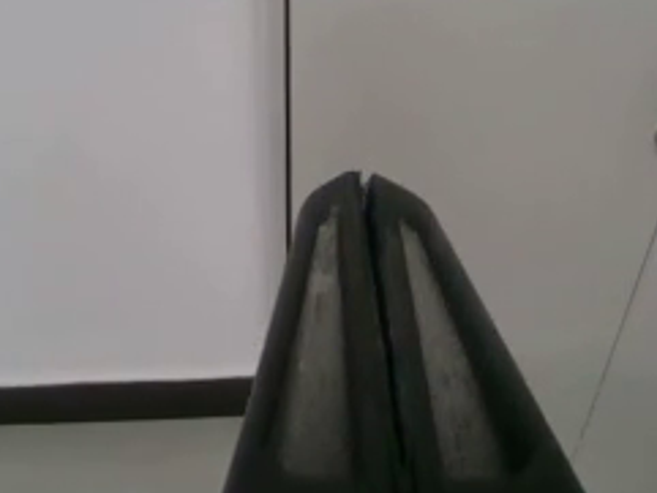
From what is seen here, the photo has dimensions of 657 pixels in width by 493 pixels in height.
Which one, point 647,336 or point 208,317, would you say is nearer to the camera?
point 647,336

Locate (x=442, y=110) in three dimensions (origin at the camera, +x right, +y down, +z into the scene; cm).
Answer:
(5.6, -6.8, 44.9)

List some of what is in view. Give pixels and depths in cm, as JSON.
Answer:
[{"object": "cabinet", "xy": [516, 151], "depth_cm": 47.4}]

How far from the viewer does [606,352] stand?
0.60 metres

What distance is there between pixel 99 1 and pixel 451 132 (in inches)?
12.98

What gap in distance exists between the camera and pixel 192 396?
0.96m

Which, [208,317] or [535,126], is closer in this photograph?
[535,126]

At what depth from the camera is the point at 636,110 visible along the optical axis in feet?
1.53

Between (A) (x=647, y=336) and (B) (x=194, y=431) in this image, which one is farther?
(B) (x=194, y=431)

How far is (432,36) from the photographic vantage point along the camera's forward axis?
41.9 centimetres

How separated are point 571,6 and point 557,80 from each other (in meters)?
0.04

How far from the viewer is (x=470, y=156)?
1.549 feet

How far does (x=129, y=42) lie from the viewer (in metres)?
0.68

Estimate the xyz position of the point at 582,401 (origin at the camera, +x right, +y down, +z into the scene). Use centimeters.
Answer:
(17.7, 11.0, 64.0)

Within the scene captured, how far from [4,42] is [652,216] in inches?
18.84

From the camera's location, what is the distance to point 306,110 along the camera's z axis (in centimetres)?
43.6

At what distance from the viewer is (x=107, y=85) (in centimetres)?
70.5

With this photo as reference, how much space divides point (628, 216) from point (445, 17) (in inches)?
7.06
